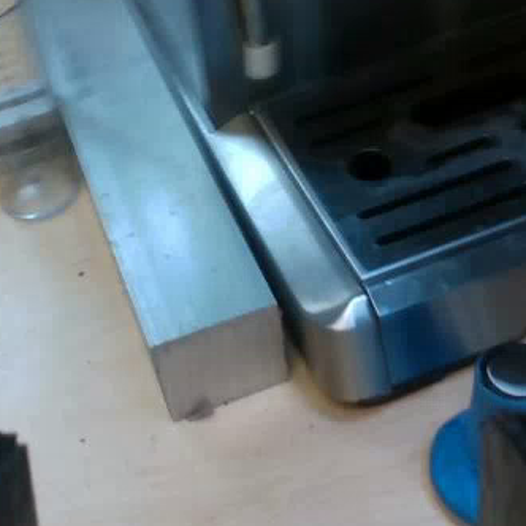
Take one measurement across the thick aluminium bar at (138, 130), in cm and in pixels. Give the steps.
Physical span ≈ 5.1 cm
Endpoints: (77, 153), (182, 115)
Span in the image = √((182 − 77)² + (153 − 115)²) = 112 px
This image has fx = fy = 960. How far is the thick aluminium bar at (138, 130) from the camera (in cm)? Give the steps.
Depth = focal length × physical span ÷ span in the image = 960 × 5.1 ÷ 112 = 43.7 cm
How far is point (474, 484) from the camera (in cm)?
33.9
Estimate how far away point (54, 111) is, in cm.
45.0
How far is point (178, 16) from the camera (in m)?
0.44
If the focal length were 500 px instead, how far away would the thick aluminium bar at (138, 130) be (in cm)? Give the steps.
Depth = focal length × physical span ÷ span in the image = 500 × 5.1 ÷ 112 = 22.8 cm
